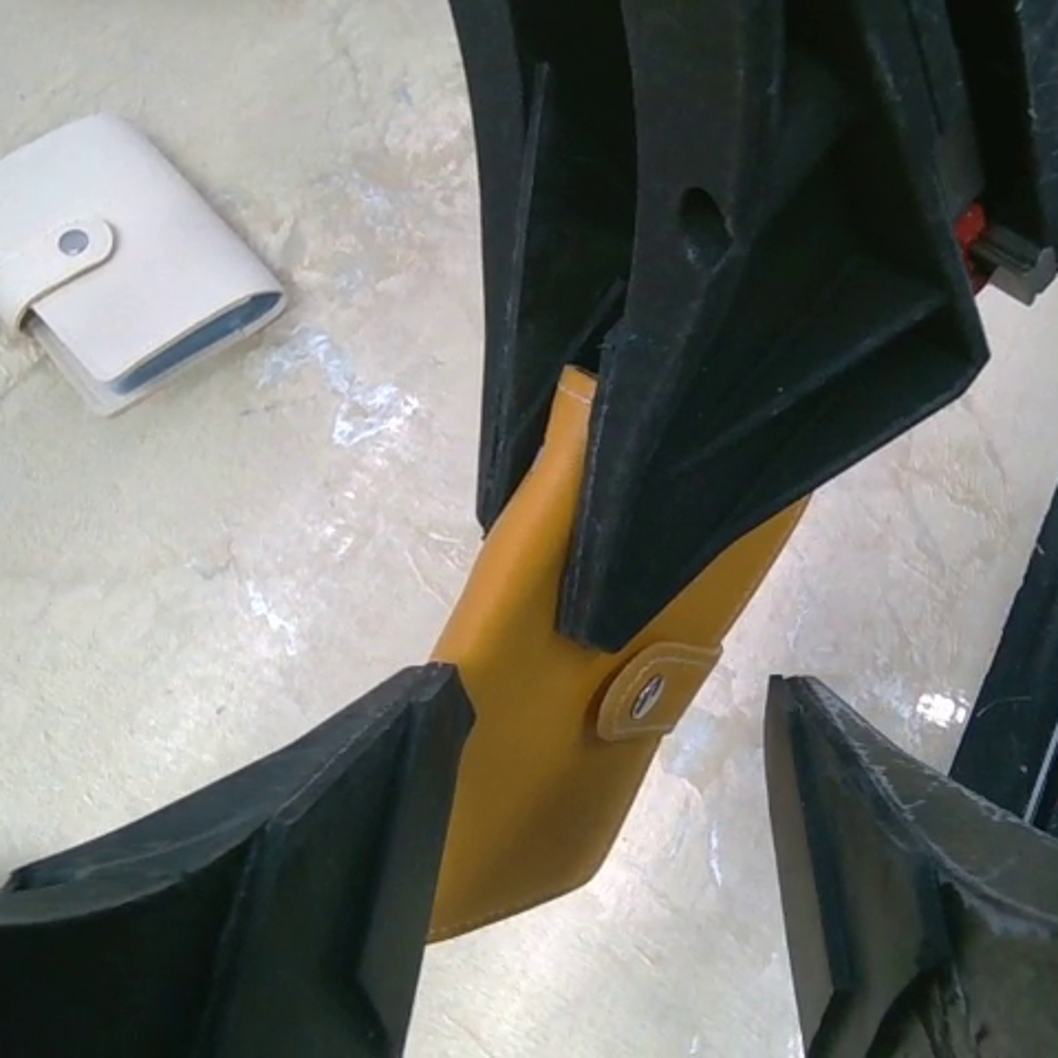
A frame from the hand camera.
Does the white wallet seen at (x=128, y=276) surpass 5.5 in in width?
no
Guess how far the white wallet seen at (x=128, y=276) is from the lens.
0.33 m
